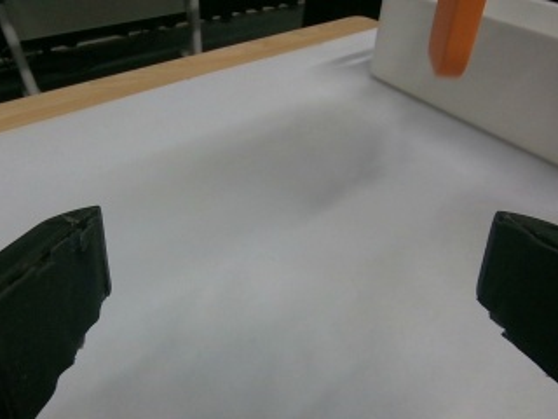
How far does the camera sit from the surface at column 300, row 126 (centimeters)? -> 35.6
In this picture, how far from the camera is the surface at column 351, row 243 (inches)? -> 10.1
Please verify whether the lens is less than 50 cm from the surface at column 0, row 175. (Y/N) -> Y
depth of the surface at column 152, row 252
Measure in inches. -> 9.3
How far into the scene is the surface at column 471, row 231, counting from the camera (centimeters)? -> 27.5
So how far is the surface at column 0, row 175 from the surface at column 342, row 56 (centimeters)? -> 39.2
